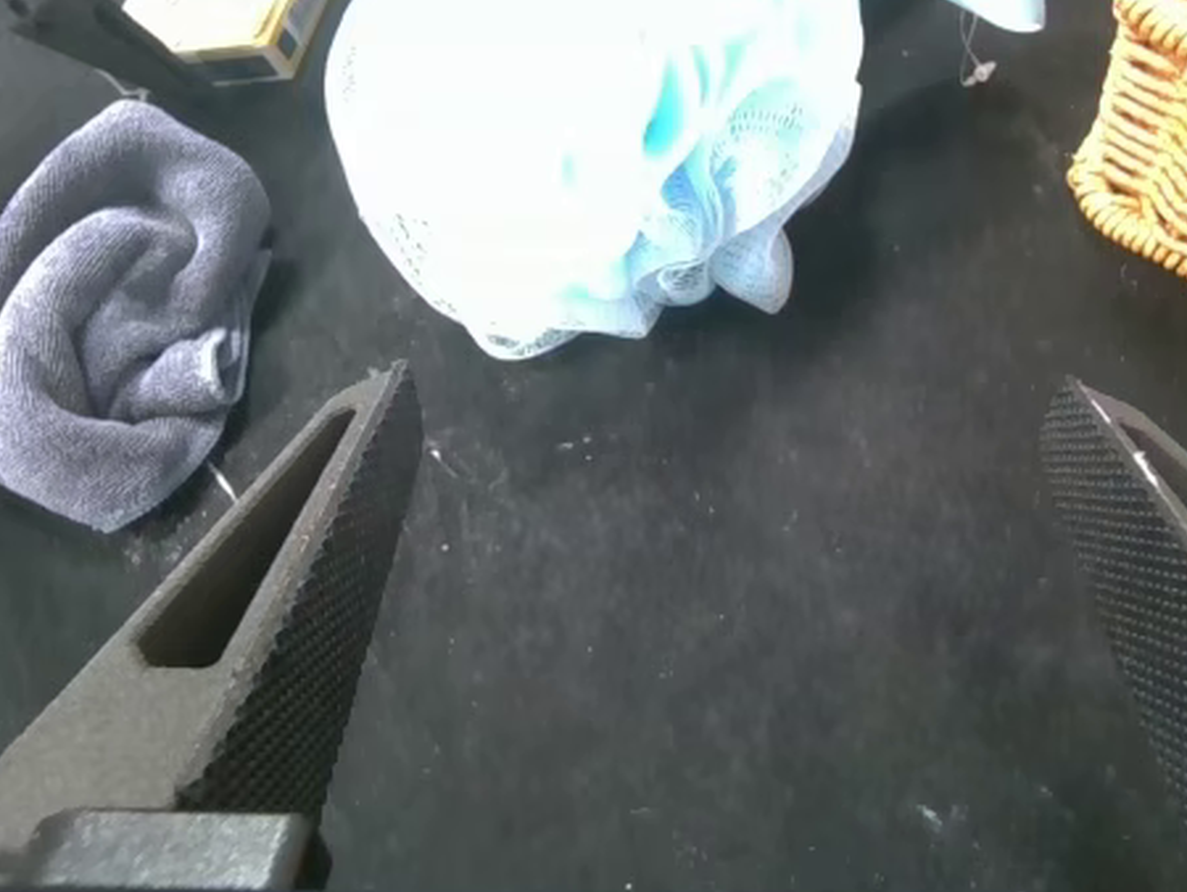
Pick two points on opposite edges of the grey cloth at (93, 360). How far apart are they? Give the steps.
Actual span ≈ 12.5 cm
Opposite edges: (26, 495), (204, 138)
Span in the image = sqrt((204 - 26)^2 + (495 - 138)^2) = 399 px
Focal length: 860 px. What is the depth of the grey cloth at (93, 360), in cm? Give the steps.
Depth = focal length * actual span / span in the image = 860 * 12.5 / 399 = 26.9 cm
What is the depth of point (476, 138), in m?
0.199
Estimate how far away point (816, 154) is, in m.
0.197
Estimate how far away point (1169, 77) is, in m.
0.184
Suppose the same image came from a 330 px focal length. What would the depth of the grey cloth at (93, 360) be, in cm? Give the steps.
Depth = focal length * actual span / span in the image = 330 * 12.5 / 399 = 10.3 cm
